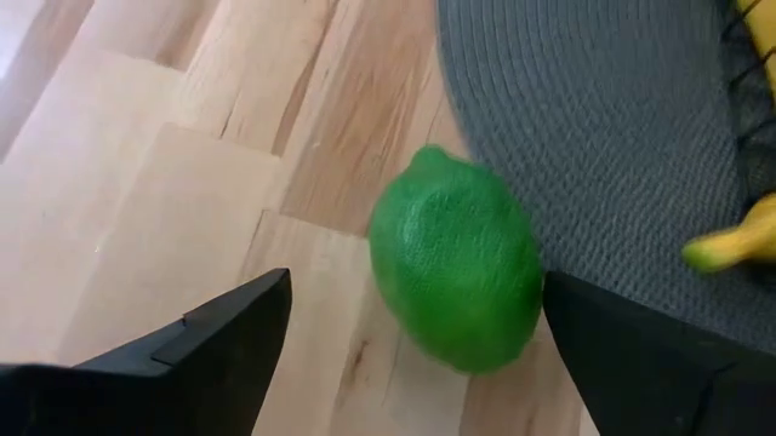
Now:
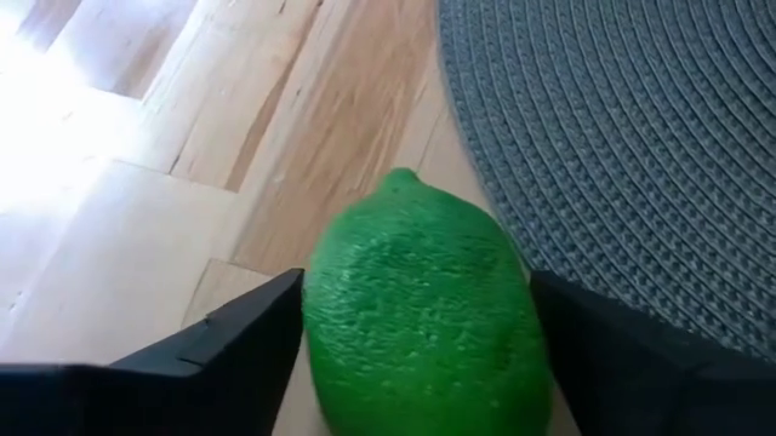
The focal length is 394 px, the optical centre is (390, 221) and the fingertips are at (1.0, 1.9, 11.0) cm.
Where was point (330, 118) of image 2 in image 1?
[355, 95]
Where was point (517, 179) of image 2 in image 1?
[499, 154]
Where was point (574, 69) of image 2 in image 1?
[540, 72]
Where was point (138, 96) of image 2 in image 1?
[182, 68]
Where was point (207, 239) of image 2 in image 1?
[258, 193]
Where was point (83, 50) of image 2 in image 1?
[121, 21]
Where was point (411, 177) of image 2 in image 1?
[441, 154]
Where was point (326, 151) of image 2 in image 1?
[354, 123]
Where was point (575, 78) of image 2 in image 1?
[541, 78]
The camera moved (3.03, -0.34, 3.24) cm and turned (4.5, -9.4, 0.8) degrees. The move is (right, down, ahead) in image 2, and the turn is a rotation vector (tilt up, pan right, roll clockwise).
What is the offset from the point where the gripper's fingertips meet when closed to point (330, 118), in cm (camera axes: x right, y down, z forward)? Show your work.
Same point in image 1: (355, 95)
Lens distortion: small
Corrected for the turn = (355, 95) rotated by (-4.5, 9.4, -0.8) degrees = (418, 129)
Parallax in x = 418 - 330 = 88 px
Pixels from centre = 418 - 390 = 28 px
Depth = (focal length · move right - pixels from centre · move ahead) / parallax = (394 · 3.03 - 28 · 3.24) / 88 = (1193.82 - 90.72) / 88 = 1103.1 / 88 = 12.5 cm
Right of the camera = (x - centre x) · depth / focal length = (330 - 390) · 12.5 / 394 = -1.9 cm
Down from the camera = (y - centre y) · depth / focal length = (118 - 221) · 12.5 / 394 = -3.3 cm
From the fingertips = (right, down, depth) - fingertips = (-1.9, -3.3, 12.5) - (1.0, 1.9, 11.0) = (-2.9, -5.2, 1.5) cm
If I closed now, would that point be between the fingertips? no
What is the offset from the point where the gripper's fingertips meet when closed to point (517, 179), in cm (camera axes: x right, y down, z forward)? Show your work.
Same point in image 1: (499, 154)
Lens distortion: small
Corrected for the turn = (499, 154) rotated by (-4.5, 9.4, -0.8) degrees = (570, 180)
Parallax in x = 570 - 517 = 53 px
Pixels from centre = 570 - 390 = 180 px
Depth = (focal length · move right - pixels from centre · move ahead) / parallax = (394 · 3.03 - 180 · 3.24) / 53 = (1193.82 - 583.2) / 53 = 610.62 / 53 = 11.5 cm
Right of the camera = (x - centre x) · depth / focal length = (517 - 390) · 11.5 / 394 = 3.7 cm
Down from the camera = (y - centre y) · depth / focal length = (179 - 221) · 11.5 / 394 = -1.2 cm
From the fingertips = (right, down, depth) - fingertips = (3.7, -1.2, 11.5) - (1.0, 1.9, 11.0) = (2.7, -3.1, 0.5) cm
If I closed now, would that point be between the fingertips? no
